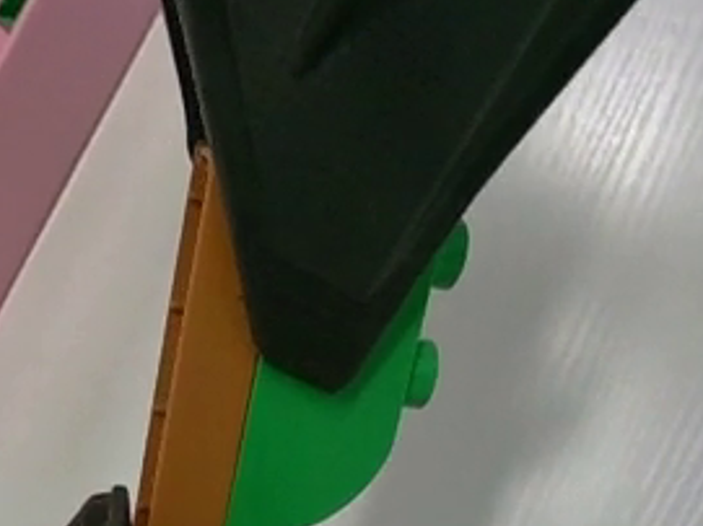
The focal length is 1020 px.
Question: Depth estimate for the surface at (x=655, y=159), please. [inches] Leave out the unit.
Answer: 14.2

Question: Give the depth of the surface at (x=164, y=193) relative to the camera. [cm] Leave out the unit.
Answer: 38.4

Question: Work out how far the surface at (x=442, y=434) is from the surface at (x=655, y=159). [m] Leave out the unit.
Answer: 0.117

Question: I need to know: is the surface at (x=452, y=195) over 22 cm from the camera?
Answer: No.

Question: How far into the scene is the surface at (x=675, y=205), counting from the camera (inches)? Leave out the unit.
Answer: 14.0

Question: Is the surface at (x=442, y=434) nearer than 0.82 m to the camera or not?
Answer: Yes.

